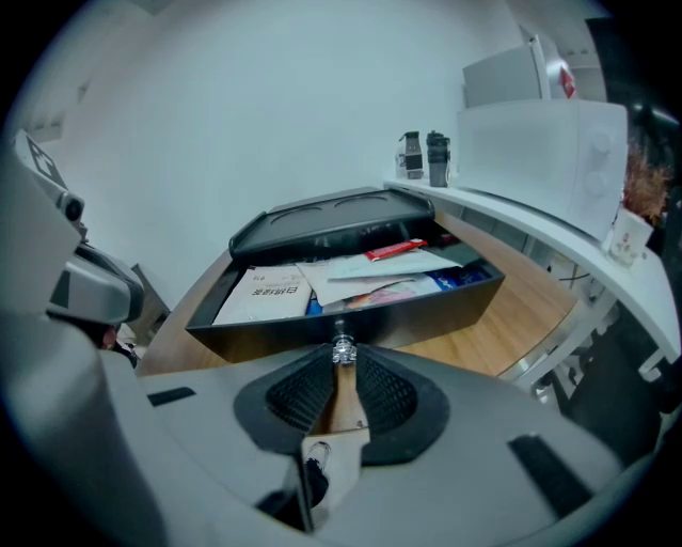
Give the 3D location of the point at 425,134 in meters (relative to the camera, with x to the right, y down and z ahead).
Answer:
(0.498, -0.823, 0.706)

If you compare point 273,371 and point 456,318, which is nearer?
point 273,371

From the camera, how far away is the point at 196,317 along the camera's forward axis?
0.114 meters

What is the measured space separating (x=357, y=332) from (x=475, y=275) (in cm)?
11.4

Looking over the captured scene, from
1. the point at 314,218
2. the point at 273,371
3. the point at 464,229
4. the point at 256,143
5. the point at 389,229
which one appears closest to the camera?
the point at 273,371

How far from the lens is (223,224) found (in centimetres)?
89.1

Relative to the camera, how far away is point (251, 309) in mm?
131

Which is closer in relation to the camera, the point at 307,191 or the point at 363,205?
the point at 363,205

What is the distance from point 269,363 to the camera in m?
0.074

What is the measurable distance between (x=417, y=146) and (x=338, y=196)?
1.584 feet

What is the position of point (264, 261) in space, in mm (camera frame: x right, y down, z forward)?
(-89, -14, 178)

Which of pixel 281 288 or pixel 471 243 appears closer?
pixel 281 288

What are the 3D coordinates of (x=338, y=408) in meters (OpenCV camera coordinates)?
(-0.002, 0.092, 0.092)

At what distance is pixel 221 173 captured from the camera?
2.360ft

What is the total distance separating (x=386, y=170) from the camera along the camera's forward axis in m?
0.829

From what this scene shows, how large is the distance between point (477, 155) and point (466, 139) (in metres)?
0.061

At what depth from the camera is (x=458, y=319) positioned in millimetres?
117

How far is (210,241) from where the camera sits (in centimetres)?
93.8

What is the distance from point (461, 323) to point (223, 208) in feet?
3.883

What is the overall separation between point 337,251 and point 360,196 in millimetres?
146

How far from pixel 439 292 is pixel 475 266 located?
2.13 inches

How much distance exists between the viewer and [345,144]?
73.1 cm

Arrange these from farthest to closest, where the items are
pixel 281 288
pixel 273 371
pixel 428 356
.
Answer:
pixel 281 288 → pixel 428 356 → pixel 273 371
